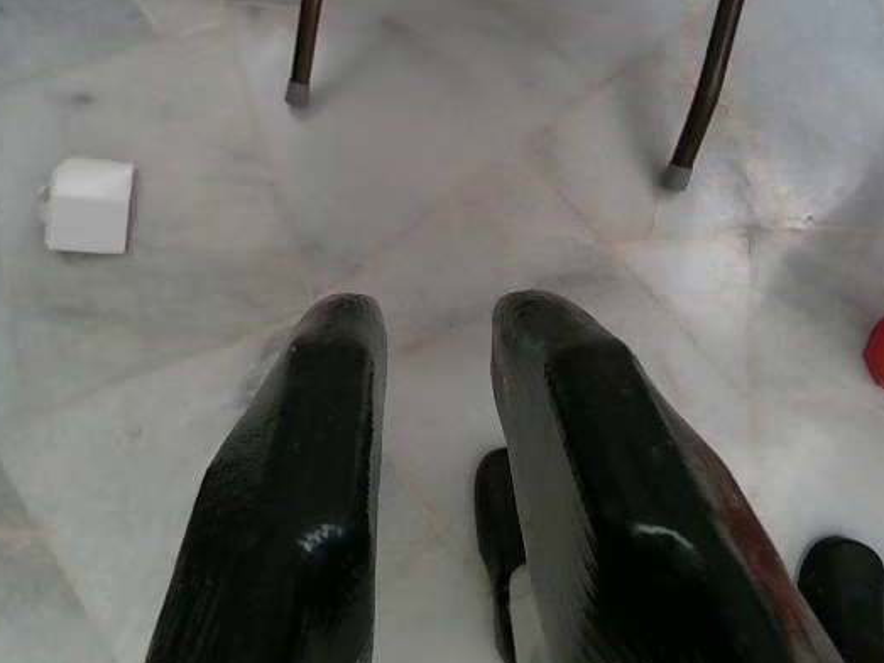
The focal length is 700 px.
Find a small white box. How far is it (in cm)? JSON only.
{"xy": [88, 205], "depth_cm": 74.6}
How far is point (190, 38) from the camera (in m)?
0.807
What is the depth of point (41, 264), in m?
0.755
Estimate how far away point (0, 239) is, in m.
0.769
